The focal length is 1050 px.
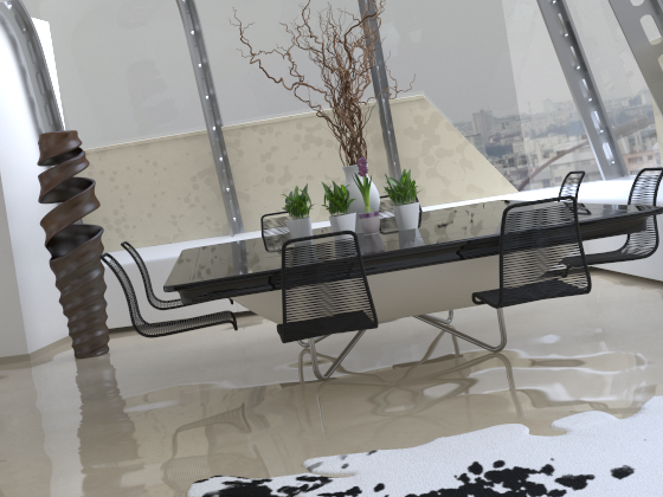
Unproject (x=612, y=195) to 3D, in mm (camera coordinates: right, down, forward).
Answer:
(2193, -417, 8339)

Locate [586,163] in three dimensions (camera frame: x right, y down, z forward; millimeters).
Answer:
(2253, -754, 9408)

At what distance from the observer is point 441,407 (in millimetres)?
5044

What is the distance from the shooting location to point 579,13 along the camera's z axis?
8643 millimetres

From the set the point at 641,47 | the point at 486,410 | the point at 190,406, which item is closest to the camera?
the point at 486,410

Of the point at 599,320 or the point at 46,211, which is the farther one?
the point at 46,211

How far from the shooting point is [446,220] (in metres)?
6.65

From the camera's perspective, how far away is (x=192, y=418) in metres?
5.59

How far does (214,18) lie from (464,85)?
2.29 metres

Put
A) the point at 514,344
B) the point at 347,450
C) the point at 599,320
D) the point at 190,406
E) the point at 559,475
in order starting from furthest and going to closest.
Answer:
the point at 599,320 > the point at 514,344 > the point at 190,406 > the point at 347,450 > the point at 559,475

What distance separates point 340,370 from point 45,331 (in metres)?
3.76

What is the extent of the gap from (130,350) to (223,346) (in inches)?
36.0

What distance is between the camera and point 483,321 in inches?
288

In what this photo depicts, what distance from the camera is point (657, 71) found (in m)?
7.32

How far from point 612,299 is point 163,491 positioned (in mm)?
4118

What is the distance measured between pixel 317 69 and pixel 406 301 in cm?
407

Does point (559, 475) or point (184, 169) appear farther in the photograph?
point (184, 169)

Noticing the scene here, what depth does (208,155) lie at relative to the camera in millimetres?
9584

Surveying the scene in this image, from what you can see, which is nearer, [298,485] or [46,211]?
[298,485]

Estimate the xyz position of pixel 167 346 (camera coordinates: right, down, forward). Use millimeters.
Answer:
(-1303, 774, 8340)

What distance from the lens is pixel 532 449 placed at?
13.6ft

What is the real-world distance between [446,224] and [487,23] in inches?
130

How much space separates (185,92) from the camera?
9.47 metres
